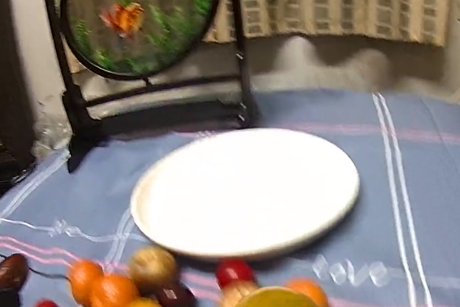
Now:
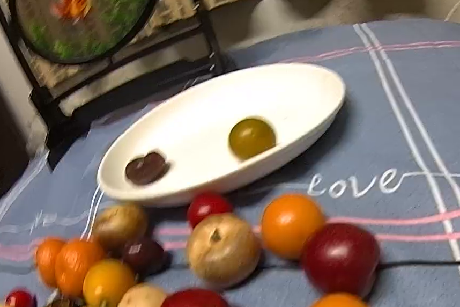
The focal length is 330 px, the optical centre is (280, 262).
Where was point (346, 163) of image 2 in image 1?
[347, 251]
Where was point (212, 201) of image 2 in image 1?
[238, 268]
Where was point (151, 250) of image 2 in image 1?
[182, 295]
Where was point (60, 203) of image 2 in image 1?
[83, 215]
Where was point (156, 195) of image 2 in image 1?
[190, 251]
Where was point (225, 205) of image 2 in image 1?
[248, 272]
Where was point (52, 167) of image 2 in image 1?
[71, 170]
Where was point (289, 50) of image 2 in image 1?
[312, 111]
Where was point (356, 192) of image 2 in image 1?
[353, 283]
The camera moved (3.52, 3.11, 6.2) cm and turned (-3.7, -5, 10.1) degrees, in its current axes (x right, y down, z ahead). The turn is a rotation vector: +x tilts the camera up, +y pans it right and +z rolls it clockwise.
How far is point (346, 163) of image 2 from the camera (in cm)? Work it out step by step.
Same point in image 1: (347, 251)
Lens distortion: too large to triangulate
Estimated depth ≈ 23.3 cm
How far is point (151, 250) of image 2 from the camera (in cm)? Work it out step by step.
Same point in image 1: (182, 295)
Lens distortion: too large to triangulate
Estimated depth ≈ 20.9 cm
